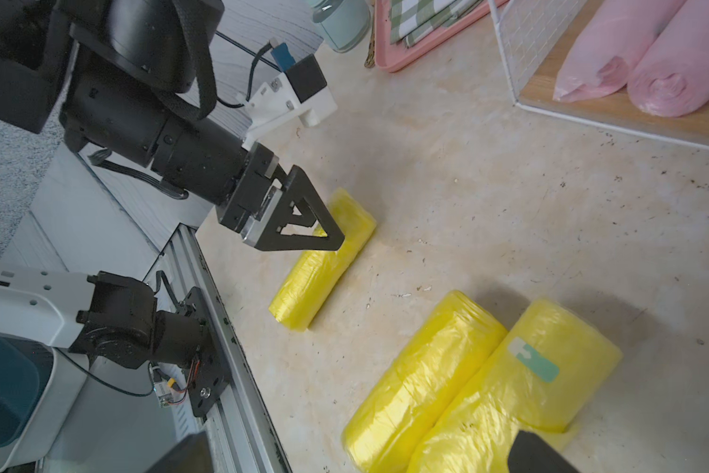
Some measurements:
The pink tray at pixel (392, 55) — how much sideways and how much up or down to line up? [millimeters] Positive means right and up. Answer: 35, 127
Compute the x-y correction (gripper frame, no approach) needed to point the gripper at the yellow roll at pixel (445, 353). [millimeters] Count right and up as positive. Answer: 53, -56
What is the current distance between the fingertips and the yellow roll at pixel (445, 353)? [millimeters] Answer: 125
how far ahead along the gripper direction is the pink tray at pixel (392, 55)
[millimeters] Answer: 430
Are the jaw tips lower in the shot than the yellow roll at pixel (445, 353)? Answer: yes
